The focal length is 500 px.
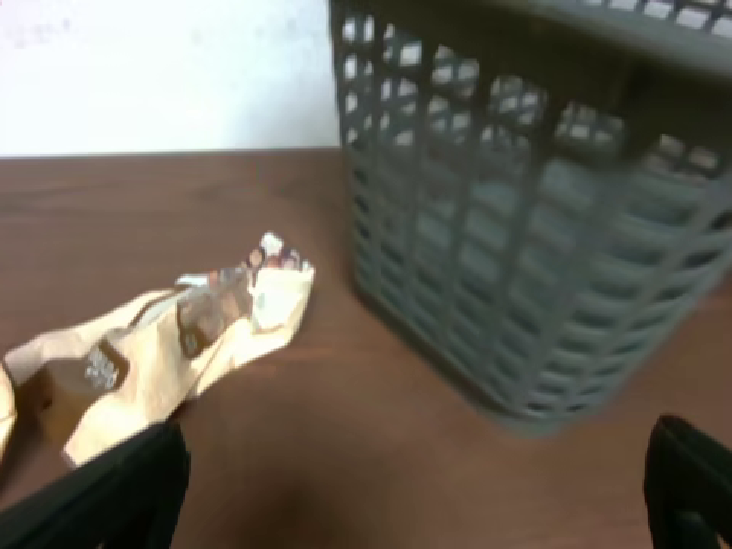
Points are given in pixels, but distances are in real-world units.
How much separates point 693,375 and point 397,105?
0.336 meters

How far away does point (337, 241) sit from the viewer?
501 millimetres

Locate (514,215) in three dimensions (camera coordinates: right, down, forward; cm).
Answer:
(7.0, -2.8, 23.1)

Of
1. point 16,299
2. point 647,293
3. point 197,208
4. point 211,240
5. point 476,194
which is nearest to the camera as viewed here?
point 647,293

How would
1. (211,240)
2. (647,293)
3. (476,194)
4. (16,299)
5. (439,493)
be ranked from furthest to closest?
(211,240) > (16,299) > (439,493) > (476,194) > (647,293)

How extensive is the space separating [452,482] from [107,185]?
47.3 centimetres

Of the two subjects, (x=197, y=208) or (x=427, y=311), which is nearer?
(x=427, y=311)

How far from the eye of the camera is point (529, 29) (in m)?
0.176

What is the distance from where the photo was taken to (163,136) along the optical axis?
602mm

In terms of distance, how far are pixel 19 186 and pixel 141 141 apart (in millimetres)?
136

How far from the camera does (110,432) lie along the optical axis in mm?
299

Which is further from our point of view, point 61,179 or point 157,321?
point 61,179

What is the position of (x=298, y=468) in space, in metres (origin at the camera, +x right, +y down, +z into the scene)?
(-0.043, 0.125, 0.319)

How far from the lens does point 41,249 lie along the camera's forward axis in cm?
46.4

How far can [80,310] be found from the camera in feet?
1.343

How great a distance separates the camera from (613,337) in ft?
0.799

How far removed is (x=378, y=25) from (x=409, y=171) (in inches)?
3.01

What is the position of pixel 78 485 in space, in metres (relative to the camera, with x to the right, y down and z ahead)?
(-0.040, 0.030, 0.070)

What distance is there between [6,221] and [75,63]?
0.181 m

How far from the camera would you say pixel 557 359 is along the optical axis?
10.47 inches

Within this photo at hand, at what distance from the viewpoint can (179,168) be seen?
588 millimetres

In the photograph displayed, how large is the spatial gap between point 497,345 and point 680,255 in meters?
0.120

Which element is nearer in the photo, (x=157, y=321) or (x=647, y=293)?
(x=647, y=293)
